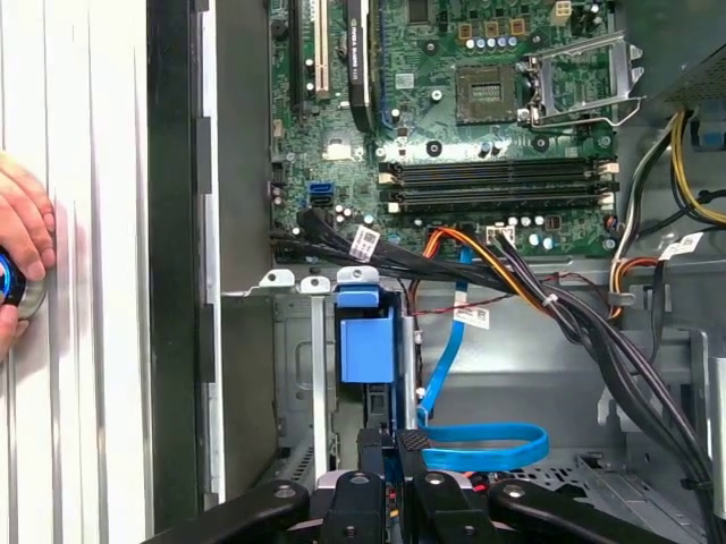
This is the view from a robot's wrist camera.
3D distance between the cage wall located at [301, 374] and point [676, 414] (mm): 236
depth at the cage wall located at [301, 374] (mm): 344
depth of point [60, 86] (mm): 376
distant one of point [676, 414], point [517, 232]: point [517, 232]
